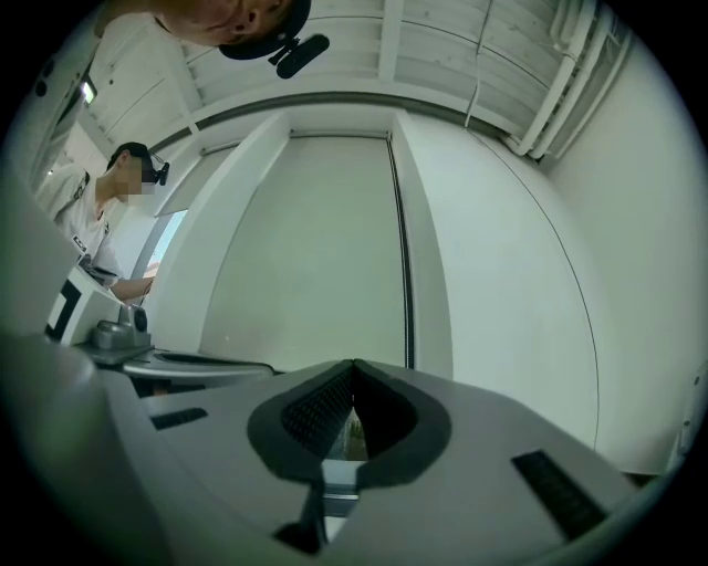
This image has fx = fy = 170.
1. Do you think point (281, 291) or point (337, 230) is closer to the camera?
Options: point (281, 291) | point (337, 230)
point (281, 291)
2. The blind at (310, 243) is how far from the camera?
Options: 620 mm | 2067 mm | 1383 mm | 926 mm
620 mm
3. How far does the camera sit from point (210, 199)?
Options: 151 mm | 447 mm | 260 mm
447 mm
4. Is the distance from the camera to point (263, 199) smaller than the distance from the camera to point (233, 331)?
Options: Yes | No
No
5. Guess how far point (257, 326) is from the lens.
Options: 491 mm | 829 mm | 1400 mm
491 mm
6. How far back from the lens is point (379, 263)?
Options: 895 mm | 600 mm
600 mm
